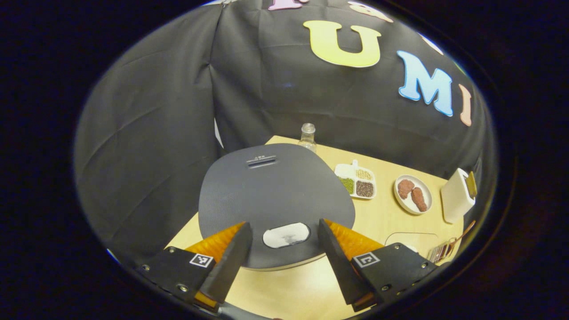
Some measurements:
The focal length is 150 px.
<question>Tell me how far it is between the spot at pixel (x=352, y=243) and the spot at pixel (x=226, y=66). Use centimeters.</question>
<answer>Around 85.2 cm</answer>
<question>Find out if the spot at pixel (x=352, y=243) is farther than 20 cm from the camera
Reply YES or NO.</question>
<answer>NO</answer>
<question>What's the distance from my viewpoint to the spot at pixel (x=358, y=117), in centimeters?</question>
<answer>Around 54.3 cm</answer>
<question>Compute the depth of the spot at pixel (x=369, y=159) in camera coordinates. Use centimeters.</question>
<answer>Around 59.4 cm</answer>
